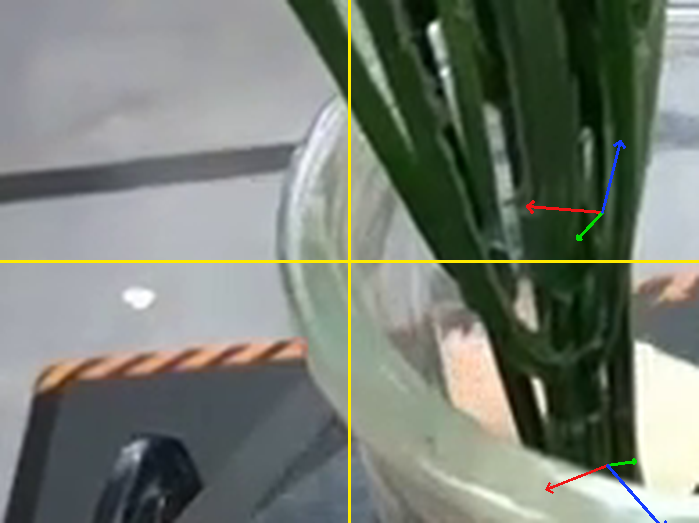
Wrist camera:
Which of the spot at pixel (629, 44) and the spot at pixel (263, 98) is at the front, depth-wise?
It's the spot at pixel (629, 44).

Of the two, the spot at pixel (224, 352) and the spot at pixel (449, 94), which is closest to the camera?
The spot at pixel (449, 94), it seems.

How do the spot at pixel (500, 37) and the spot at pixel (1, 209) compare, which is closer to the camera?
The nearer one is the spot at pixel (500, 37).

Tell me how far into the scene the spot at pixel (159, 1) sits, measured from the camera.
Looks like 2.31 meters.

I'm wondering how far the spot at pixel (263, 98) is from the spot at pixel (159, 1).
That's roughly 0.40 meters.

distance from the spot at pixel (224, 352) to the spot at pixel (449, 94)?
They're about 1.56 meters apart.

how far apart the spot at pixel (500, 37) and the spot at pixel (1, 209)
I get 1.91 meters.

